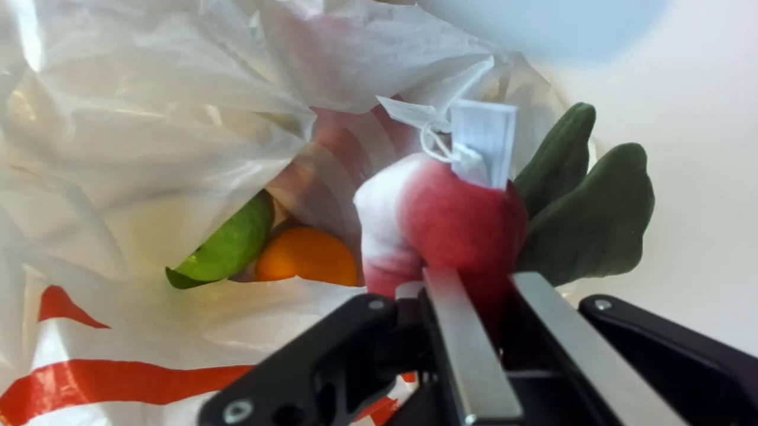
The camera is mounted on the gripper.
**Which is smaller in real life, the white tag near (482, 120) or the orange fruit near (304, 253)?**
the white tag

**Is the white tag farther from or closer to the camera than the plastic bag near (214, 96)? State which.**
closer

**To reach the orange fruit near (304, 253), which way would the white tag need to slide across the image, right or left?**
left

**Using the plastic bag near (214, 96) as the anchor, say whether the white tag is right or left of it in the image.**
right

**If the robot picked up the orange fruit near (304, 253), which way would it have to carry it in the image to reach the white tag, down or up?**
up

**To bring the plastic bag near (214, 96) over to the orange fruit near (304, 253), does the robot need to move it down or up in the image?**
down

